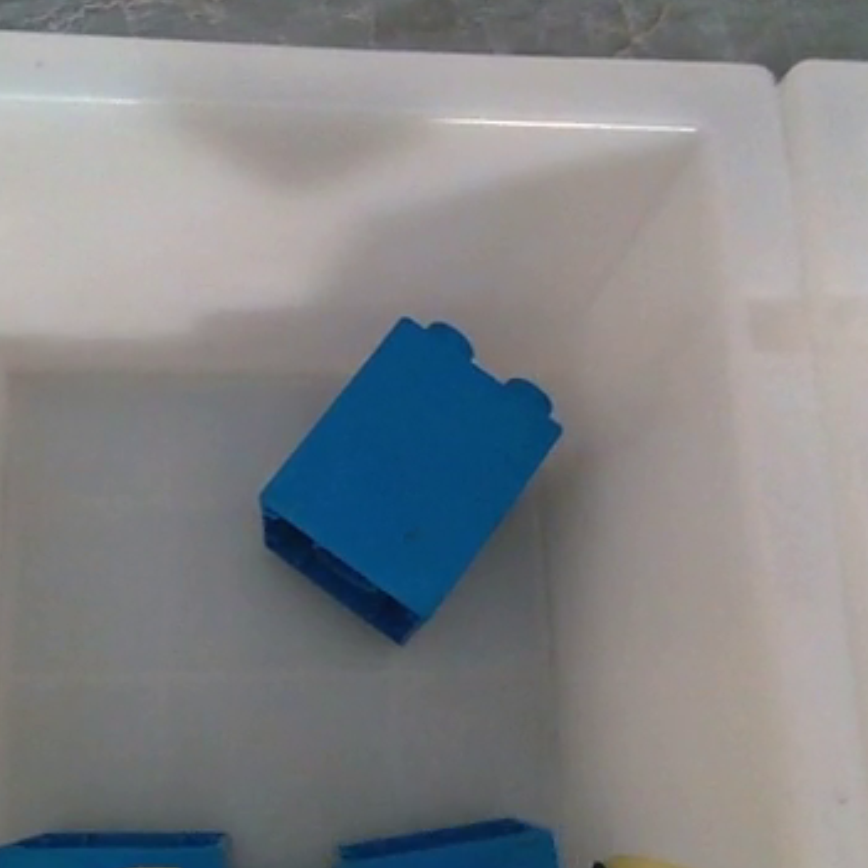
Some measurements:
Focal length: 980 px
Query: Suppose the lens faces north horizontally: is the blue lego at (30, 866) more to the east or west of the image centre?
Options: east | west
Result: west
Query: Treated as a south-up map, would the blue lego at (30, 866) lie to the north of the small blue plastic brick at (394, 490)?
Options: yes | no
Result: yes
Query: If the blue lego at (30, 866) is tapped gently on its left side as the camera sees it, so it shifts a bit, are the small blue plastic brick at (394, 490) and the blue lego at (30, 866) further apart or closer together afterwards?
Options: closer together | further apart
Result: closer together
